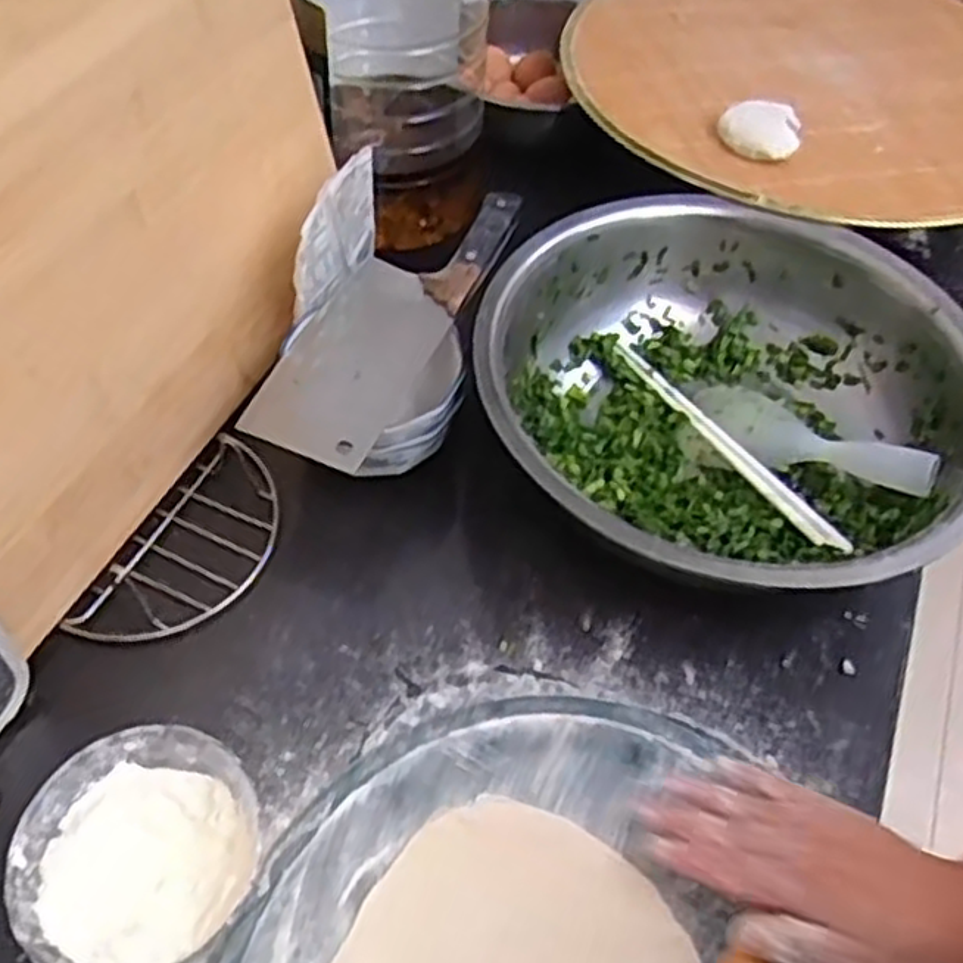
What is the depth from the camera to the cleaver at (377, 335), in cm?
67.5
